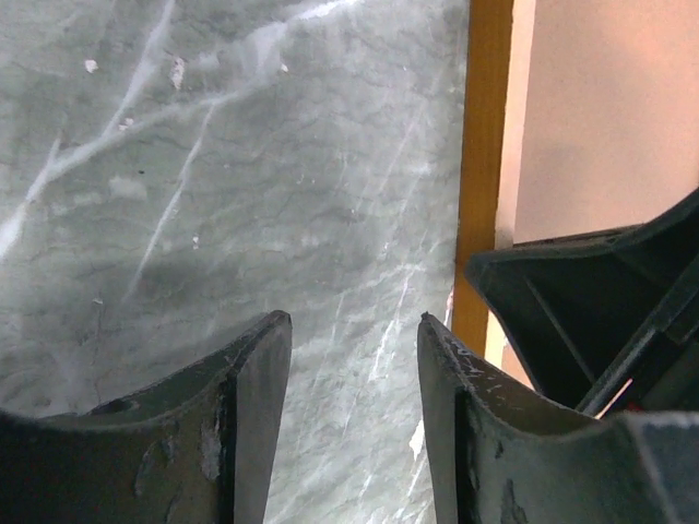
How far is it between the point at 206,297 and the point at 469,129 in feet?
0.415

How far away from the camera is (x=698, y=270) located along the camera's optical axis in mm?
103

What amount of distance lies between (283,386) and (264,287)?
3.5 centimetres

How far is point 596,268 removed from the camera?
144 mm

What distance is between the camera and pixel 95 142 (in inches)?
4.60

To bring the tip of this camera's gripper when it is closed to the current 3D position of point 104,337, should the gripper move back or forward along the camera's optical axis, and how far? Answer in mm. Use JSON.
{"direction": "back", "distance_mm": 21}

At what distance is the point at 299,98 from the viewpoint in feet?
0.486

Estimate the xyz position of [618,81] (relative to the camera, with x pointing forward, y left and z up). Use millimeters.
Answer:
(266, -157, 106)

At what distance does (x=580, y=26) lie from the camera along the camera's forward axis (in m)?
0.228

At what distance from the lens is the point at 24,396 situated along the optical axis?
0.393 feet

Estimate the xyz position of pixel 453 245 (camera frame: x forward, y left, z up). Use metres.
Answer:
(0.213, -0.048, 0.008)

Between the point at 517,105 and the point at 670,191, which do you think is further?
the point at 670,191

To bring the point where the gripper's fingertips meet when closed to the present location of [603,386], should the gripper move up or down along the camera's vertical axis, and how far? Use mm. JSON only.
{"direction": "down", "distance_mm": 19}

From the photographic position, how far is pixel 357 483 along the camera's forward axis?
0.209 m

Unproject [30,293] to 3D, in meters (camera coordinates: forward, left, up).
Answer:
(0.116, 0.076, -0.007)

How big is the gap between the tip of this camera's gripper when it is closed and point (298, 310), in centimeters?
2.6

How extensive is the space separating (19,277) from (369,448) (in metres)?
0.151

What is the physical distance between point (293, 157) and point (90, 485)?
116 millimetres

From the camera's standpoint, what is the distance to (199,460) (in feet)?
0.239

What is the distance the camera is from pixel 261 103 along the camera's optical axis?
14.1 centimetres

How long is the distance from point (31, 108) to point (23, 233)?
1.11 inches

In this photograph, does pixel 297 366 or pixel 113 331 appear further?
pixel 297 366

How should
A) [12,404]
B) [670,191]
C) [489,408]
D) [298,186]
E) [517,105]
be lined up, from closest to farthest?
1. [489,408]
2. [12,404]
3. [298,186]
4. [517,105]
5. [670,191]

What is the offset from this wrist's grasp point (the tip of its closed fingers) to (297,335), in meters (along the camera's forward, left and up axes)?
(0.020, 0.020, -0.008)

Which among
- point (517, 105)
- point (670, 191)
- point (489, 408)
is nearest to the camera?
point (489, 408)

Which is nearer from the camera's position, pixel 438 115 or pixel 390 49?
pixel 390 49
